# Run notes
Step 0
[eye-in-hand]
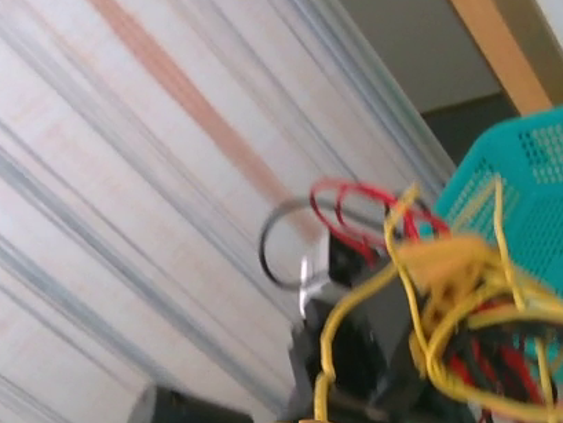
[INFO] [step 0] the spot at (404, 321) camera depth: 9 in
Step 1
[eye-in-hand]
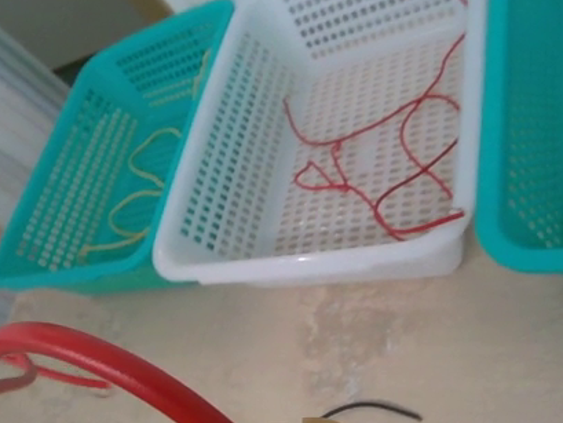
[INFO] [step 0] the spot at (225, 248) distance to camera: 30 in
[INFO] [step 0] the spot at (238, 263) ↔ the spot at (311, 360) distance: 20 in
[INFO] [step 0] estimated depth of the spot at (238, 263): 30 in
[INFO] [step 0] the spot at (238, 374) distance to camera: 30 in
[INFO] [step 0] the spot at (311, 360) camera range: 10 in
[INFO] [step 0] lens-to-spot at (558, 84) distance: 30 in
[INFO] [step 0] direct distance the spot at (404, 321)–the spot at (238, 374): 22 in
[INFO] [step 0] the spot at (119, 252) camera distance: 27 in
